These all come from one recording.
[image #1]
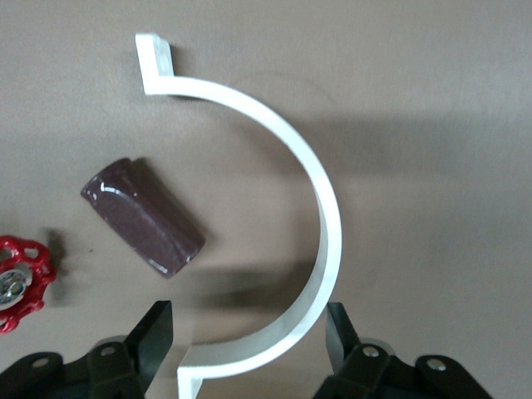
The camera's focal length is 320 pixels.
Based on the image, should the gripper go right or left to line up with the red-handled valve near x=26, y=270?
Left.
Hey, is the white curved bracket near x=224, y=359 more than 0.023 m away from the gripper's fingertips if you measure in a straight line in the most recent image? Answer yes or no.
Yes.
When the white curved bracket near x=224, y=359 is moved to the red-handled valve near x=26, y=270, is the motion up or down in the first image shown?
Up.
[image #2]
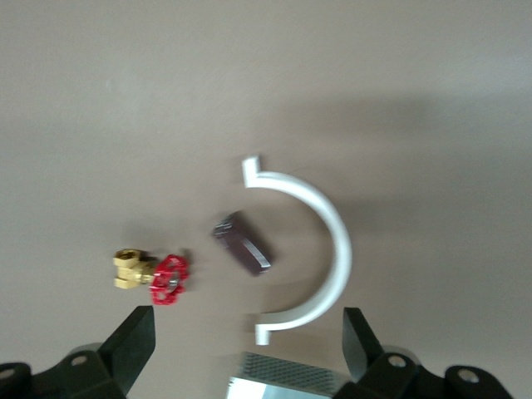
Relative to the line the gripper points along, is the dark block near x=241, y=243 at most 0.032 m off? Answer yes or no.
Yes.
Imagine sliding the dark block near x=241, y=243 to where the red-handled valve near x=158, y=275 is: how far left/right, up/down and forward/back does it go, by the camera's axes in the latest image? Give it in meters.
Left by 0.078 m, down by 0.029 m, back by 0.004 m.
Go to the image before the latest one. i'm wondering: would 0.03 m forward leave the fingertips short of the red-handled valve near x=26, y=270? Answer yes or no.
No.
